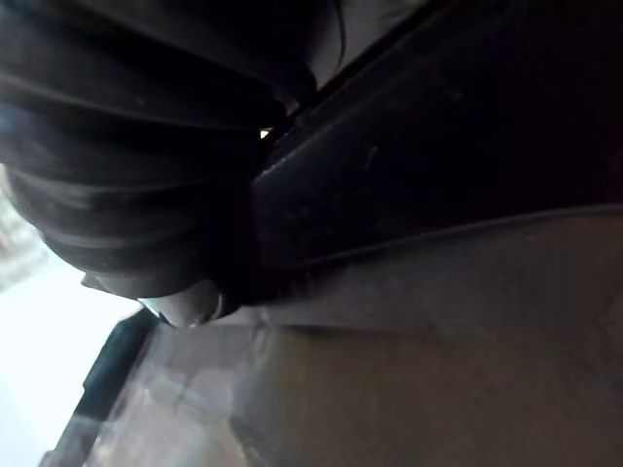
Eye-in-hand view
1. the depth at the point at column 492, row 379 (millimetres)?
Somewhere near 40 millimetres.
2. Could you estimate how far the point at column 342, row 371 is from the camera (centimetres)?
5.7 centimetres from the camera.
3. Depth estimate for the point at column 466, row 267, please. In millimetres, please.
Somewhere near 47 millimetres.
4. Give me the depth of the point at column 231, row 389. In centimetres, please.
It's roughly 8.1 centimetres from the lens.
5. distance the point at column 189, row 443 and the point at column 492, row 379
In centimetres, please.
Roughly 8.2 centimetres.
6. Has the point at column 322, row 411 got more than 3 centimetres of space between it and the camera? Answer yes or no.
yes
